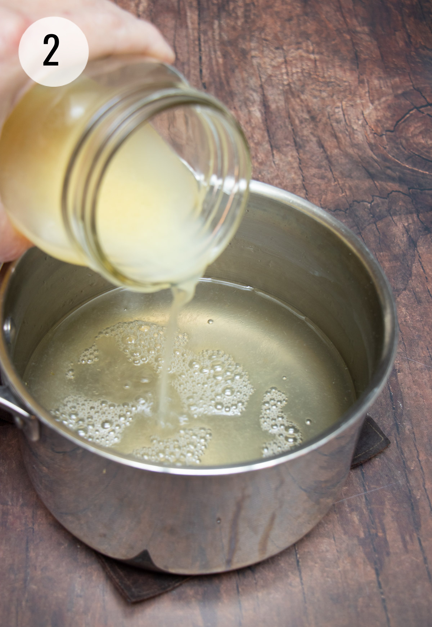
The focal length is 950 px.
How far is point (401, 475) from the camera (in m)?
0.44
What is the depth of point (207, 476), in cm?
34.4
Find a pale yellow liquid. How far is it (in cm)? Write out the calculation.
Position in the image: (207, 382)
Edges: (27, 370), (350, 382)
Apparent size = sqrt((350 - 27)^2 + (382 - 370)^2) = 323 px
True size ≈ 16.1 cm
Distance from the camera = focal length * true size / apparent size = 950 * 16.1 / 323 = 47.4 cm
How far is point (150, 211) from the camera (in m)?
0.38
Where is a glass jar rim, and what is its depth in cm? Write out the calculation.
Position in the image: (104, 151)
Edges: (75, 243), (180, 76)
Apparent size = sqrt((180 - 75)^2 + (243 - 76)^2) = 197 px
True size ≈ 7.2 cm
Distance from the camera = focal length * true size / apparent size = 950 * 7.2 / 197 = 34.7 cm
